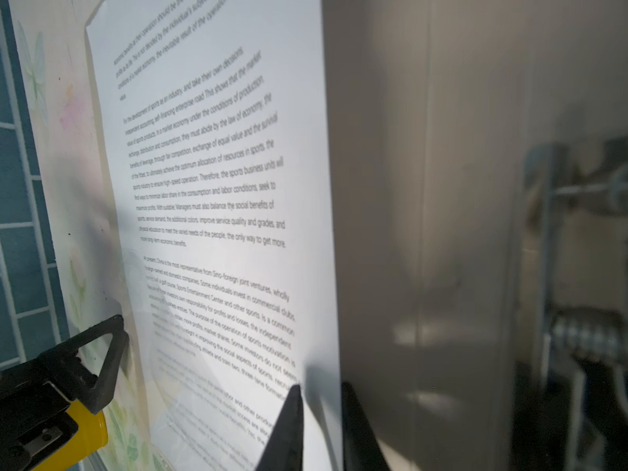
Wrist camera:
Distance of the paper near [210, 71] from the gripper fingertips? 12.4cm.
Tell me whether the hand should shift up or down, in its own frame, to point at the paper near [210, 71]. Up.
